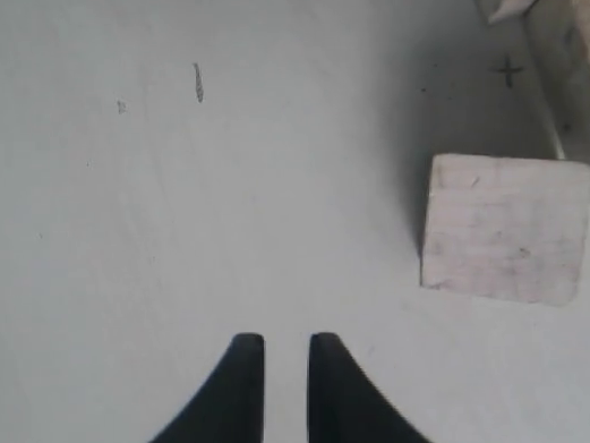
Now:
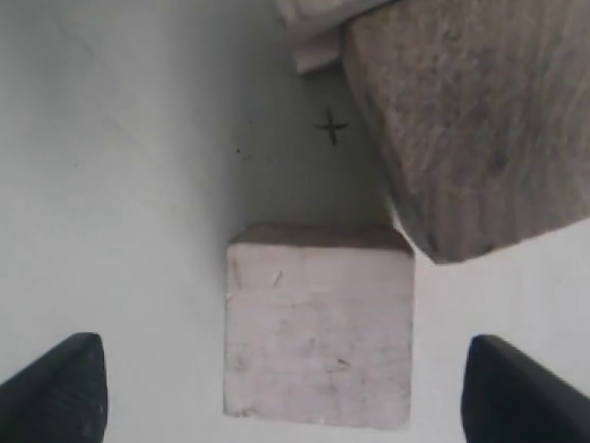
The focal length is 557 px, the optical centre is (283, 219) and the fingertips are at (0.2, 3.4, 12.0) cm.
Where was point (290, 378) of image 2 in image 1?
[478, 261]
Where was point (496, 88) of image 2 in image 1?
out of view
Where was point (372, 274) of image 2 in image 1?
[556, 181]
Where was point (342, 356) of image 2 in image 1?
[524, 246]
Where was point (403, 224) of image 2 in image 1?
[570, 153]
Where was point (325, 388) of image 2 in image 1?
[507, 270]
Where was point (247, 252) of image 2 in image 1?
[451, 160]
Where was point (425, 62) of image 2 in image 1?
out of view
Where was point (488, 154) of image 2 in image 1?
out of view
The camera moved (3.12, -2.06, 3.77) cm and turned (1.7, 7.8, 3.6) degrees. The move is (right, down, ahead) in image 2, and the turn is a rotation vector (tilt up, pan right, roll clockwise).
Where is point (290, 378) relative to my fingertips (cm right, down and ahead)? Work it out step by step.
Same point in image 1: (478, 261)
Lens distortion: small
Without the rotation = (478, 261) rotated by (-1.7, -7.8, -3.6) degrees = (399, 266)
Disparity in y = 266 − 378 = -112 px
Pixels from centre = 266 − 219 = 47 px
Depth = (focal length × move down − pixels from centre × move ahead) / disparity = (557 × (-2.06) − 47 × 3.77) / (-112) = (-1147.42 − 177.19) / (-112) = -1324.61 / (-112) = 11.8 cm
Right of the camera = (x − centre x) × depth / focal length = (290 − 283) × 11.8 / 557 = 0.1 cm
Down from the camera = (y − centre y) × depth / focal length = (378 − 219) × 11.8 / 557 = 3.4 cm
From the fingertips = (right, down, depth) − fingertips = (0.1, 3.4, 11.8) − (0.2, 3.4, 12.0) = (-0.1, 0.0, -0.2) cm
If I closed now, would that point be between the fingertips? yes
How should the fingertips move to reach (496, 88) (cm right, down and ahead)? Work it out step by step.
Same point in image 1: out of view, so can't triangulate
Depth by eye ≈ 10.1 cm
Right of the camera = (x − centre x) × depth / focal length = (496 − 283) × 10.1 / 557 = 3.9 cm
Down from the camera = (y − centre y) × depth / focal length = (88 − 219) × 10.1 / 557 = -2.4 cm
From the fingertips = (right, down, depth) − fingertips = (3.9, -2.4, 10.1) − (0.2, 3.4, 12.0) = (3.7, -5.8, -1.9) cm
If I closed now, would that point be between the fingertips? no
